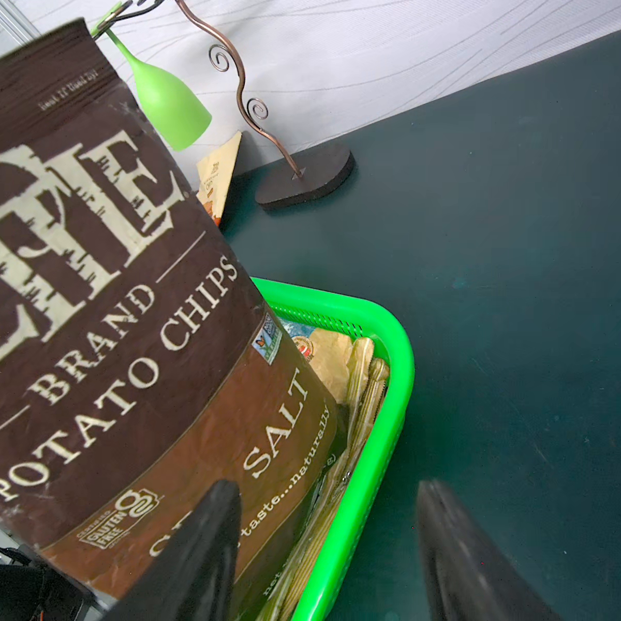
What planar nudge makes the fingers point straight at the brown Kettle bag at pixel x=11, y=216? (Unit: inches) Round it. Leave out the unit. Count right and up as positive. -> [-5, 2]
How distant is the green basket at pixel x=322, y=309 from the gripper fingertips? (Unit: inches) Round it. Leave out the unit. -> 10
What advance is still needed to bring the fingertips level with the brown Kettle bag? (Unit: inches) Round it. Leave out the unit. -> 3
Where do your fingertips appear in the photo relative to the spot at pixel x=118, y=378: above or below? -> below
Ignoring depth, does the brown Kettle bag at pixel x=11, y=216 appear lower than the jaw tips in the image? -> no
